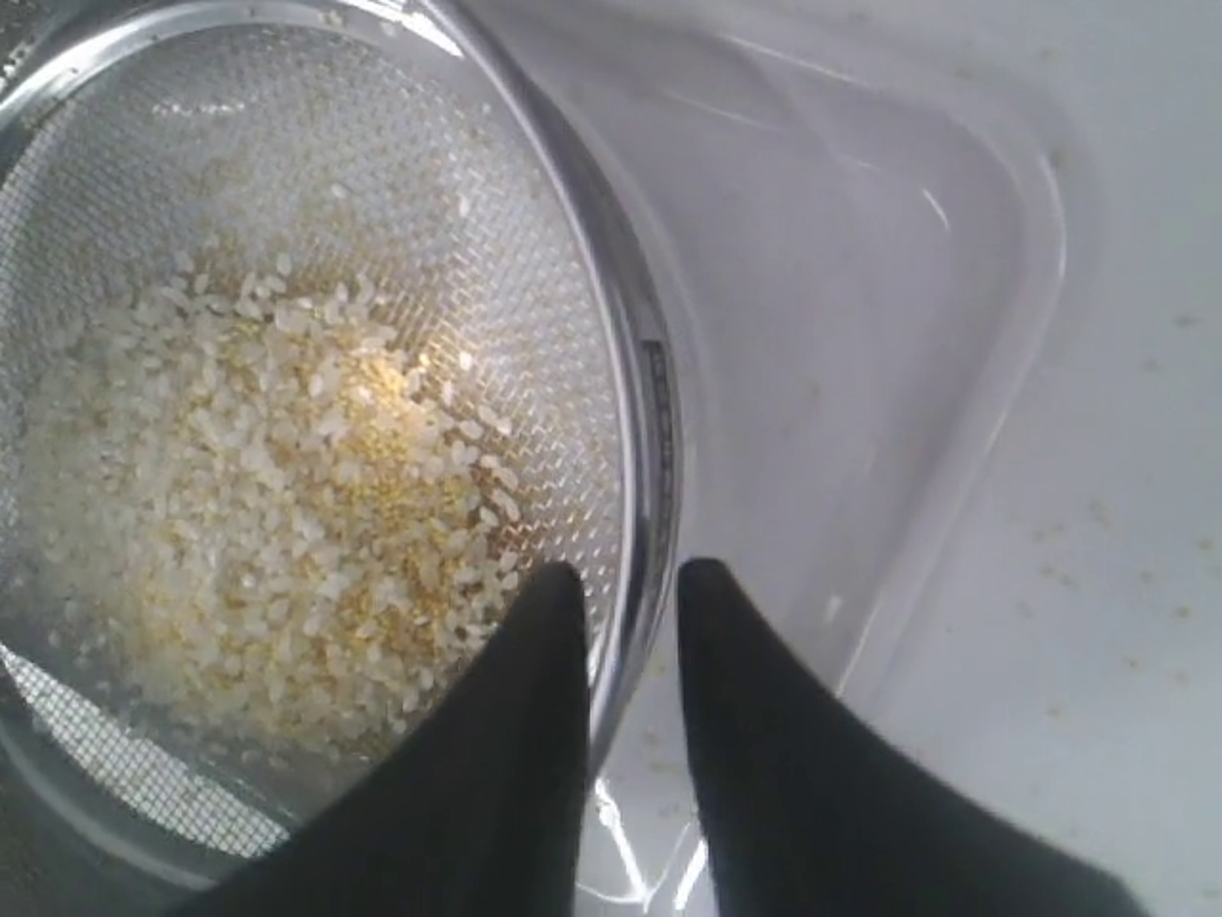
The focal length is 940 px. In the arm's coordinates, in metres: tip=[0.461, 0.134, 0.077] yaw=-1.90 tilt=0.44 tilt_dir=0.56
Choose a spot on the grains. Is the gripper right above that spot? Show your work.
Grains: pixel (268, 518)
Where the gripper would land: (706, 566)
Offset right in the image ≈ -0.088 m
Offset up in the image ≈ 0.003 m
Image right, in the arm's axes = (cos(yaw), sin(yaw)) = (cos(-1.90), sin(-1.90)) = (-0.323, -0.946)
Image up, in the arm's axes = (-sin(yaw), cos(yaw)) = (0.946, -0.323)
Move = offset right * image right + offset up * image up = -0.088 * (-0.323, -0.946) + 0.003 * (0.946, -0.323) = (0.031, 0.082) m
New position = tip + move = (0.461, 0.134) + (0.031, 0.082) = (0.492, 0.216) m
Length of the move = sqrt(0.031^2 + 0.082^2) = 0.088 m
Lined up (within 0.02 m)? 0.088 >= 0.02, so no
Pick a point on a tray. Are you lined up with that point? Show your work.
Tray: pixel (898, 285)
Where the gripper would land: (706, 566)
Offset right in the image ≈ 0.031 m
Offset up in the image ≈ 0.052 m
Image right, in the arm's axes = (cos(yaw), sin(yaw)) = (cos(-1.90), sin(-1.90)) = (-0.323, -0.946)
Image up, in the arm's axes = (-sin(yaw), cos(yaw)) = (0.946, -0.323)
Move = offset right * image right + offset up * image up = 0.031 * (-0.323, -0.946) + 0.052 * (0.946, -0.323) = (0.039, -0.046) m
New position = tip + move = (0.461, 0.134) + (0.039, -0.046) = (0.500, 0.088) m
Length of the move = sqrt(0.039^2 + (-0.046)^2) = 0.060 m
Lined up (within 0.02 m)? 0.060 >= 0.02, so no
